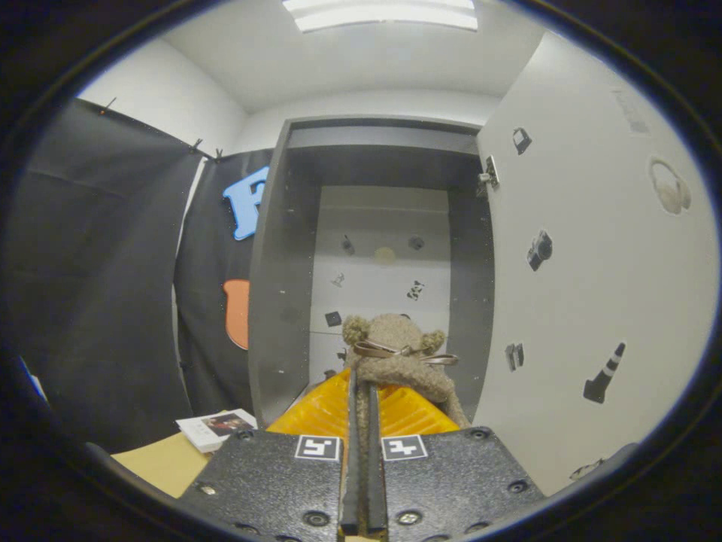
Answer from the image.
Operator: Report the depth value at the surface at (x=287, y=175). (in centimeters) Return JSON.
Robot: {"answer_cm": 39.8}
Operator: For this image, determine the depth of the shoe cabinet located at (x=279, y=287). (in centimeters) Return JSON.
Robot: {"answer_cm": 39.8}
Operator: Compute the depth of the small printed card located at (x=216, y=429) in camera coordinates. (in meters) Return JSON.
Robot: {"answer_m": 0.467}
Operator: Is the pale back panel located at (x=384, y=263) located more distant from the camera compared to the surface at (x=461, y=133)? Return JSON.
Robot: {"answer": true}
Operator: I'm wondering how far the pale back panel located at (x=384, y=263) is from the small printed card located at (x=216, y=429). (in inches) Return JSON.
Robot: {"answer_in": 28.6}
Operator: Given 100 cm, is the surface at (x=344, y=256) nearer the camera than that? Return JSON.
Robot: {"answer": true}
